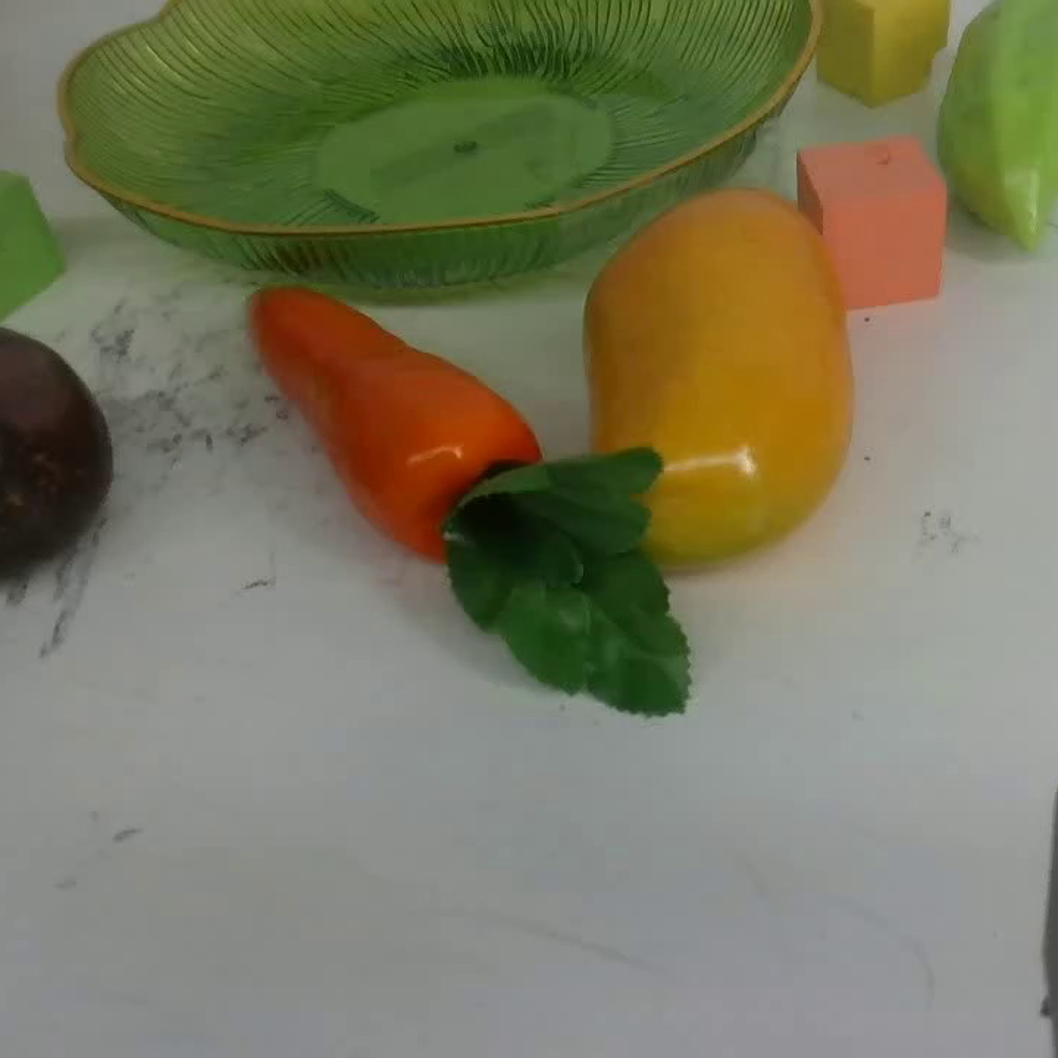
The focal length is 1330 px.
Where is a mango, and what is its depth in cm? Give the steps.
Position in the image: (720, 366)
Endpoints: (589, 395), (852, 362)
Size in pixels = √((852 - 589)² + (395 - 362)²) = 265 px
True size ≈ 6.2 cm
Depth = focal length × true size / size in pixels = 1330 × 6.2 / 265 = 31.1 cm
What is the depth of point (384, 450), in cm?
30.1
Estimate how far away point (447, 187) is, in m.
0.46
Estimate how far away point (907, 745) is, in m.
0.27
